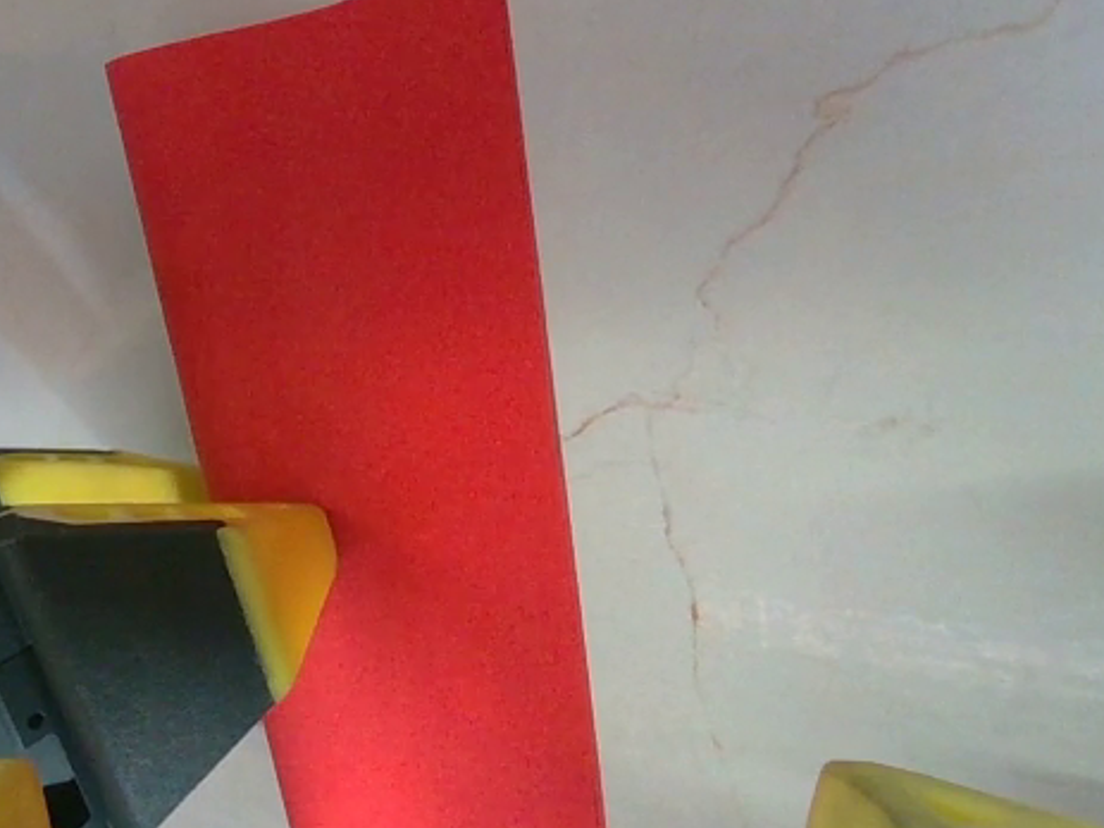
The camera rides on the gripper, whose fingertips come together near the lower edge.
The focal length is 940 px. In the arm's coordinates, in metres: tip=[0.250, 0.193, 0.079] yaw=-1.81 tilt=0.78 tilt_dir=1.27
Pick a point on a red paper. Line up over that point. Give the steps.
Red paper: at (327, 161)
Going straight down, the gripper lands at: (753, 566)
Error right in the picture ≈ -0.092 m
Error up in the picture ≈ 0.050 m
Picture right, in the arm's axes = (cos(yaw), sin(yaw)) = (cos(-1.81), sin(-1.81)) = (-0.237, -0.972)
Picture up, in the arm's axes = (-sin(yaw), cos(yaw)) = (0.972, -0.237)
Move = error right * picture right + error up * picture up = -0.092 * (-0.237, -0.972) + 0.050 * (0.972, -0.237) = (0.070, 0.078) m
Goal = tip + move = (0.250, 0.193) + (0.070, 0.078) = (0.320, 0.271) m
Distance to move = sqrt(0.070^2 + 0.078^2) = 0.105 m
Already lined up (within 0.02 m)? 0.105 >= 0.02, so no
